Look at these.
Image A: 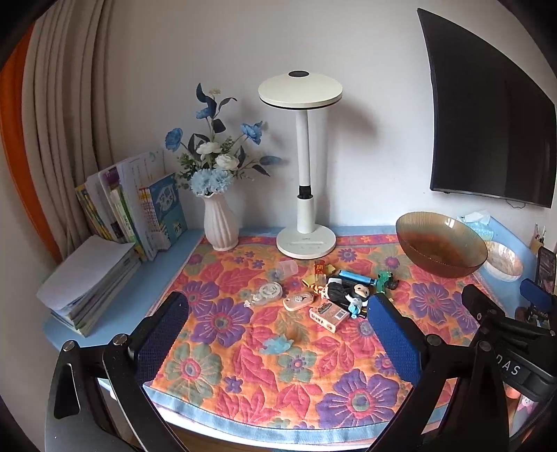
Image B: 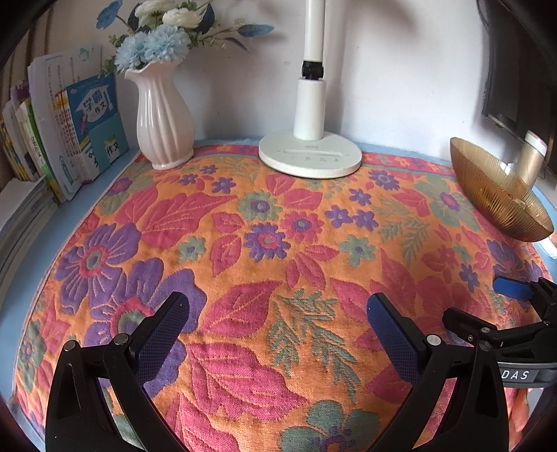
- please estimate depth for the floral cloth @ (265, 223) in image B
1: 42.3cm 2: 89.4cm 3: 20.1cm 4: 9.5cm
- 3
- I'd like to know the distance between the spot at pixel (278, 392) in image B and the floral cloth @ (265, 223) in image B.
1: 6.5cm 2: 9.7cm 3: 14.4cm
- 3
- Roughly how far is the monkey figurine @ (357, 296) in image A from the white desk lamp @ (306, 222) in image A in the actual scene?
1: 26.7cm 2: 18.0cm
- 1
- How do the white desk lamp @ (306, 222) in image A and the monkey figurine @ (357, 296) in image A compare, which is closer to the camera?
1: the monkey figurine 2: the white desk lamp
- 1
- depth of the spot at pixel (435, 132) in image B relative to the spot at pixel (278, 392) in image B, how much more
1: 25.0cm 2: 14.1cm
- 1
